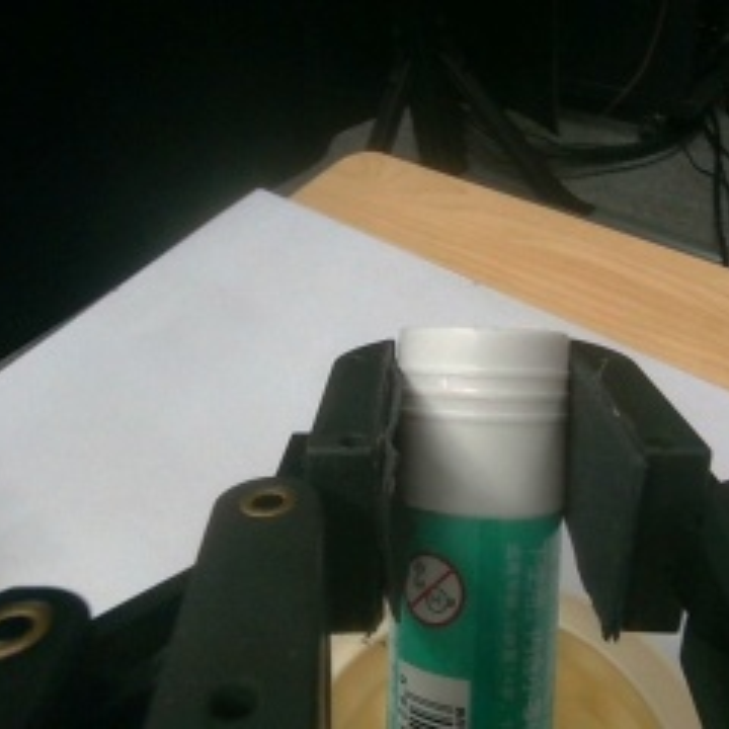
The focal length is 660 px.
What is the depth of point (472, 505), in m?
0.09
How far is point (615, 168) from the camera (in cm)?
147.1
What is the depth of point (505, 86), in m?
1.45
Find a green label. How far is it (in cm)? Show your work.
Pixel: (472, 657)
Edge pixels: (402, 619), (554, 626)
Span in pixels = sqrt((554 - 402)^2 + (626 - 619)^2) = 152 px
Real span ≈ 2.1 cm
Distance from the camera = focal length * real span / span in pixels = 660 * 2.1 / 152 = 9.1 cm
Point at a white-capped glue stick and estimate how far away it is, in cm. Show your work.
Pixel: (487, 375)
Edge pixels: (409, 527), (558, 531)
Span in pixels = sqrt((558 - 409)^2 + (531 - 527)^2) = 149 px
Real span ≈ 2.0 cm
Distance from the camera = focal length * real span / span in pixels = 660 * 2.0 / 149 = 8.9 cm
